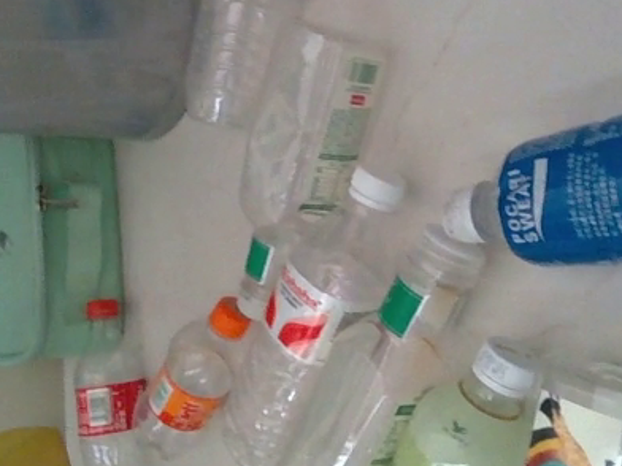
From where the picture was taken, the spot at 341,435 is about 35.3 cm away.
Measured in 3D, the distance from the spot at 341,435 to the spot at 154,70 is 34.2 cm.
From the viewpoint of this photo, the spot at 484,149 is 35.3 cm away.
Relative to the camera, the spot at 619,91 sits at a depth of 29.5 cm.
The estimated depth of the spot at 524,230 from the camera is 27.1 cm.
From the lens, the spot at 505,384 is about 29.3 cm away.
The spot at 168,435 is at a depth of 51.6 cm.
